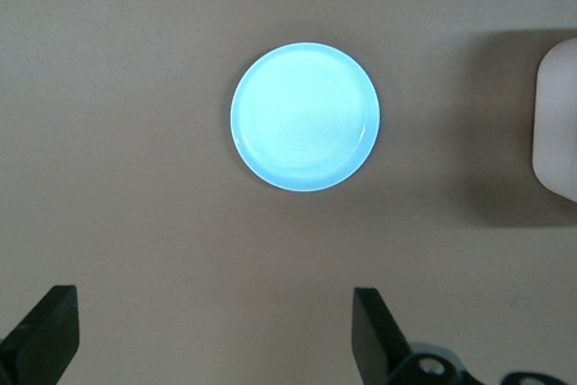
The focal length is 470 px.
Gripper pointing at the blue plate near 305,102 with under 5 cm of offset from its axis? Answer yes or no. No.
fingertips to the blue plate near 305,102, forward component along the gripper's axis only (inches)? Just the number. 17.2
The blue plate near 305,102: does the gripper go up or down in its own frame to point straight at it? up
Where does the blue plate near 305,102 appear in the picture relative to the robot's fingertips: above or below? Above.
